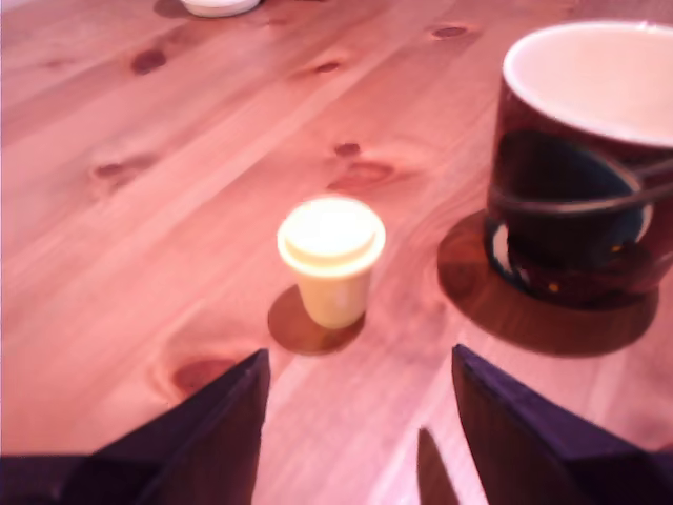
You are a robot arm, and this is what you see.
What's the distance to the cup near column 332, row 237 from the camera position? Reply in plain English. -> I'd estimate 0.153 m.
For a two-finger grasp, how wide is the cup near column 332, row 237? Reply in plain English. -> 0.031 m
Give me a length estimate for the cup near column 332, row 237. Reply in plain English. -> I'd guess 0.045 m.
